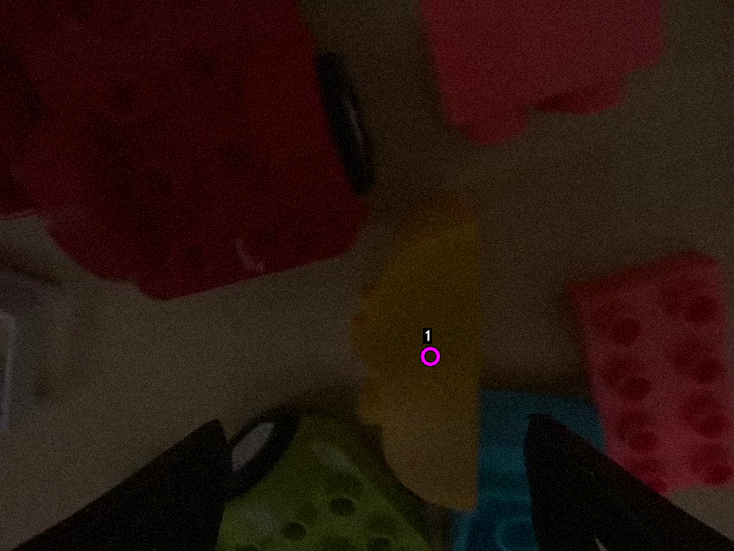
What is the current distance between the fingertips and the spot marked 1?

2.3 cm

